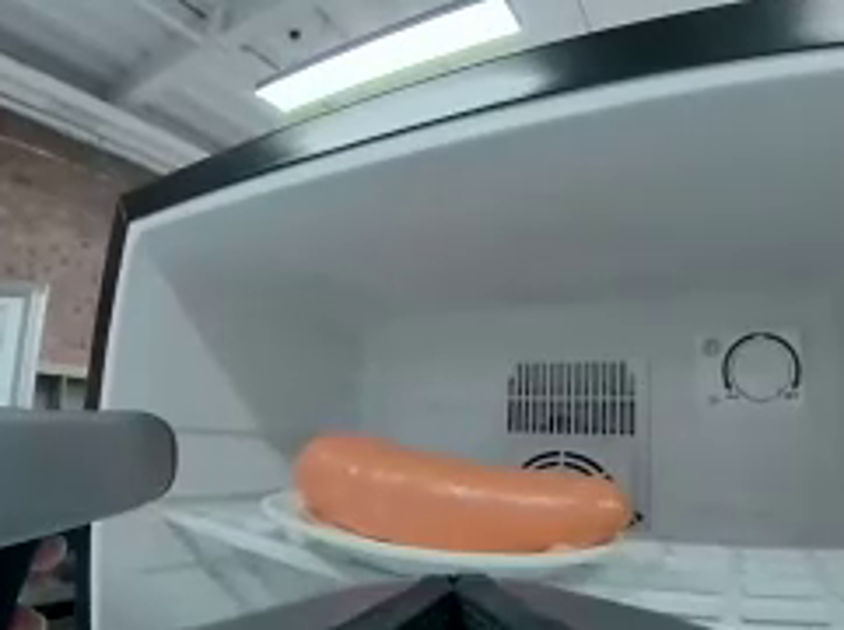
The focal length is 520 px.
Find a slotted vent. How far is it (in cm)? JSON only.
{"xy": [569, 400], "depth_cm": 34.1}
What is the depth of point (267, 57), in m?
2.437
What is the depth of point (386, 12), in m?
2.149
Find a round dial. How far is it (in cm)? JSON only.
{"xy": [754, 369], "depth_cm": 28.9}
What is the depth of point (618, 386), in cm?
32.7
